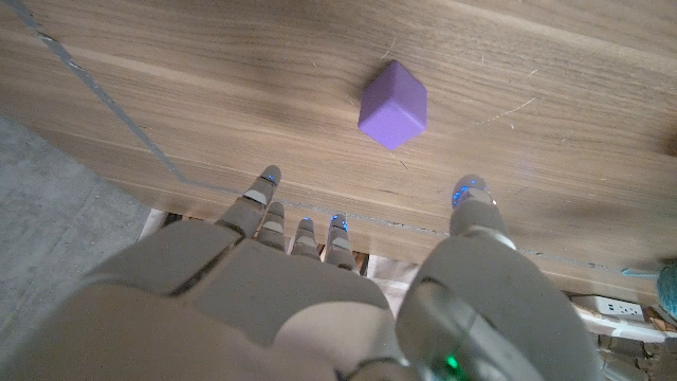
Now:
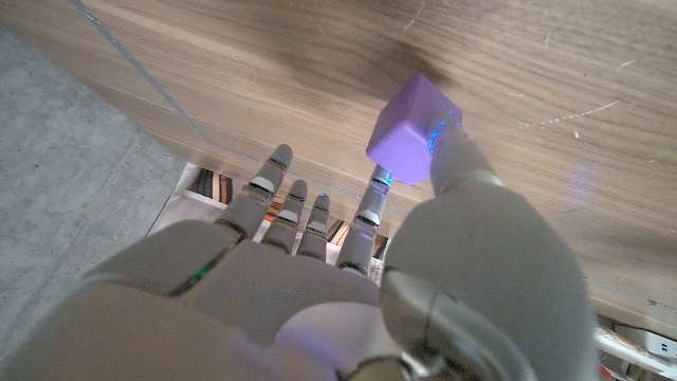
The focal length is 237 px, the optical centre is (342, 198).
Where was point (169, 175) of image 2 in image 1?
[132, 225]
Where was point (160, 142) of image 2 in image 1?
[122, 190]
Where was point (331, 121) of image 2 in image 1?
[318, 141]
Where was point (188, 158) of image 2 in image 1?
[154, 203]
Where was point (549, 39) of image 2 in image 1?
[483, 58]
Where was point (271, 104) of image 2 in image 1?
[260, 132]
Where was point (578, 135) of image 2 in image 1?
[513, 127]
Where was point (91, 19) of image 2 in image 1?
[74, 67]
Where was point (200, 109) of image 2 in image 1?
[181, 146]
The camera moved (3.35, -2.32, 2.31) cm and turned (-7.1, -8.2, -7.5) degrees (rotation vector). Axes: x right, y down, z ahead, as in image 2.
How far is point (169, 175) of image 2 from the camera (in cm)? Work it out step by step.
Same point in image 1: (132, 225)
Lens distortion: small
Corrected for the turn = (132, 225) rotated by (7.1, 8.2, 7.5) degrees = (186, 172)
Parallax in x = 186 − 169 = 17 px
Pixels from centre = 186 − 342 = -156 px
Depth = (focal length × move right − pixels from centre × move ahead) / parallax = (237 × 3.35 − (-156) × 2.31) / 17 = (793.95 − (-360.36)) / 17 = 1154.31 / 17 = 67.9 cm
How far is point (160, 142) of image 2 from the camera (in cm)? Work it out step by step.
Same point in image 1: (122, 190)
Lens distortion: small
Corrected for the turn = (122, 190) rotated by (7.1, 8.2, 7.5) degrees = (179, 139)
Parallax in x = 179 − 160 = 19 px
Pixels from centre = 179 − 342 = -163 px
Depth = (focal length × move right − pixels from centre × move ahead) / parallax = (237 × 3.35 − (-163) × 2.31) / 19 = (793.95 − (-376.53)) / 19 = 1170.48 / 19 = 61.6 cm
